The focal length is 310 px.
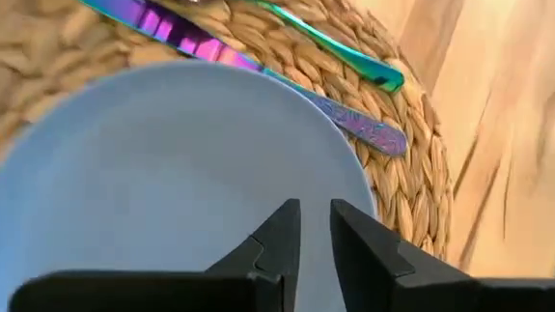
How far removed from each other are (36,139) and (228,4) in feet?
0.440

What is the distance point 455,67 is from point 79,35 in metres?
0.276

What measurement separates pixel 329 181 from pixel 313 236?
38mm

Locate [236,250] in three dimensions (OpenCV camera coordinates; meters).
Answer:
(-0.009, 0.021, 0.068)

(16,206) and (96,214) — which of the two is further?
(96,214)

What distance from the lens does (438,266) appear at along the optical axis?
2.39 inches

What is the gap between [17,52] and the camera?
17.5cm

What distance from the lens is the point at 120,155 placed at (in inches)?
7.06

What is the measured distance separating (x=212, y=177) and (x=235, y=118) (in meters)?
0.039

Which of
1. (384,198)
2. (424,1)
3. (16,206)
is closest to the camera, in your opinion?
(16,206)

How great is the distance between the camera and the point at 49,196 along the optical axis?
0.159m

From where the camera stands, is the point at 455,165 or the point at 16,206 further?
the point at 455,165

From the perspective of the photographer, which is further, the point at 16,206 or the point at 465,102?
the point at 465,102

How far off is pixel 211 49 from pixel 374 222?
157 mm

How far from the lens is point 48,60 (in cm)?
17.8

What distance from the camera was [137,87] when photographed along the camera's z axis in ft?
0.533

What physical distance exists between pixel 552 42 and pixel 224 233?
352 millimetres

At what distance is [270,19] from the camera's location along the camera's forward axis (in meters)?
0.212

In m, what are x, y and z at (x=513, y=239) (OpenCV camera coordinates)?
(0.208, 0.073, 0.265)

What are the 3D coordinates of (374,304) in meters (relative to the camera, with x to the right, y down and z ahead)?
(0.021, 0.032, 0.066)

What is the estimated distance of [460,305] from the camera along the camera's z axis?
3.9 centimetres

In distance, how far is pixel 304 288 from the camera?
0.663 ft

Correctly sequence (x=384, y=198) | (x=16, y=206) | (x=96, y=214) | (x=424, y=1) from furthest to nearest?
1. (x=424, y=1)
2. (x=384, y=198)
3. (x=96, y=214)
4. (x=16, y=206)
